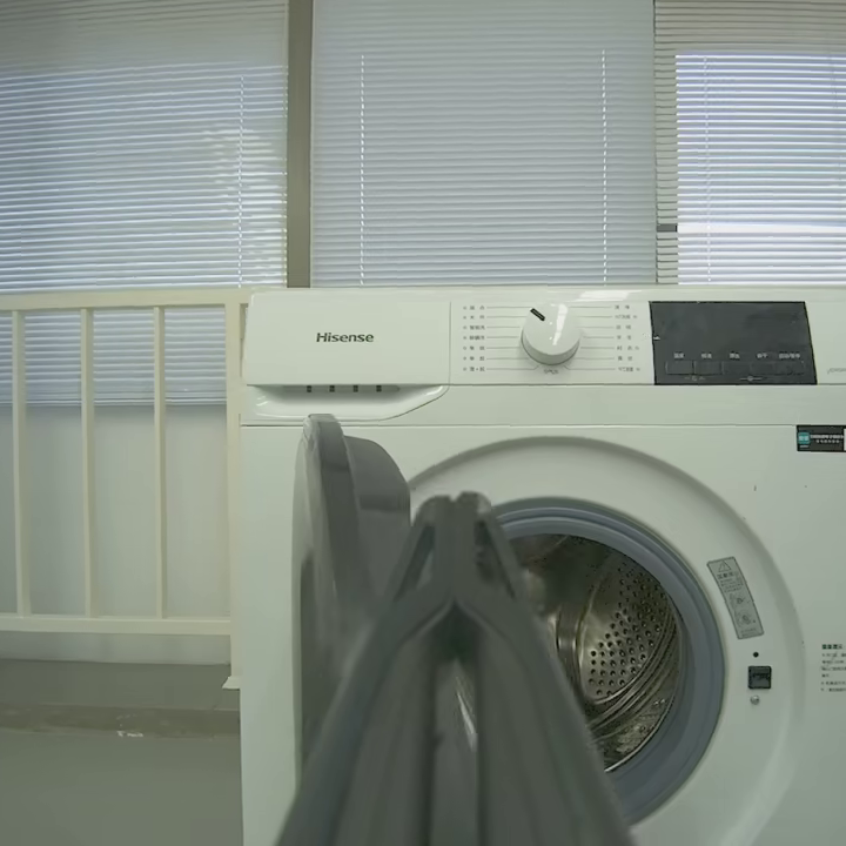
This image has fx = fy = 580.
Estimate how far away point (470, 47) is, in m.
1.316
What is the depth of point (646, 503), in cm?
52.8
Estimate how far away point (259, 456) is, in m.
0.519
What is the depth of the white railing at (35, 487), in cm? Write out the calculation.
True size ≈ 73.6 cm
Endpoints: (28, 294), (41, 631)
Size in the image = √((41 - 28)² + (631 - 294)²) = 337 px
Depth = focal length × true size / size in the image = 580 × 73.6 / 337 = 126.7 cm
